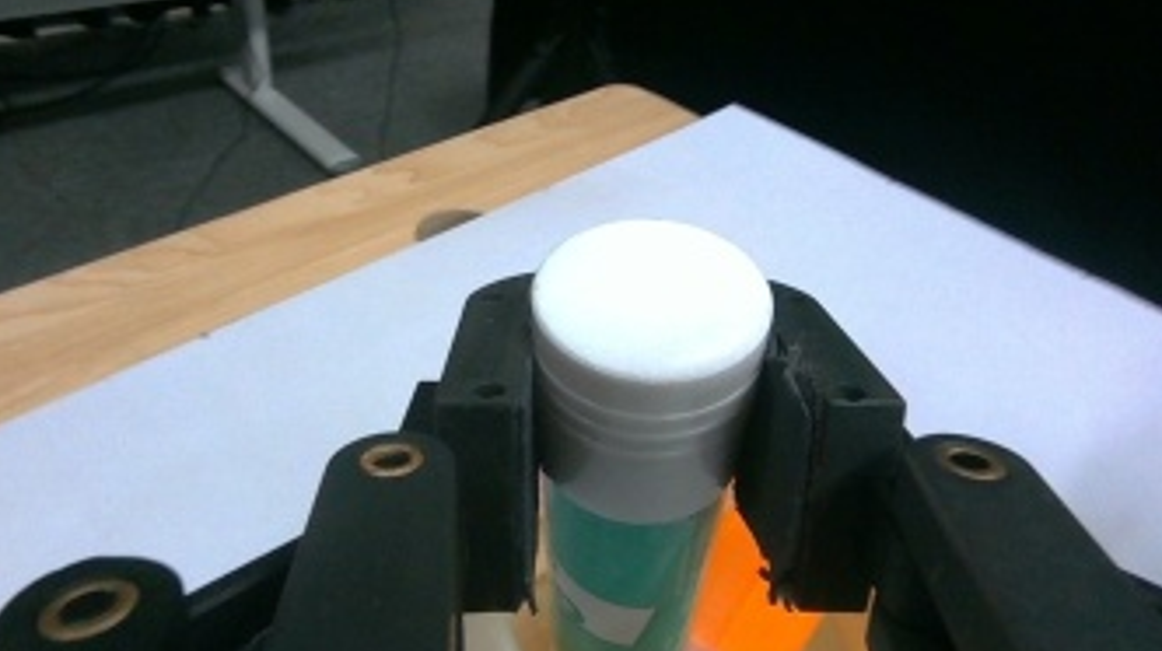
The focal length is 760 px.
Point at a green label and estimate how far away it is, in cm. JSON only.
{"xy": [628, 568], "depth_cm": 10.5}
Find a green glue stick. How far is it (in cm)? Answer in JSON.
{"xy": [652, 306], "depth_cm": 8.9}
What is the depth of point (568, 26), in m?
1.445
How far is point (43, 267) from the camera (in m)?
1.239
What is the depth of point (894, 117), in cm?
111.3
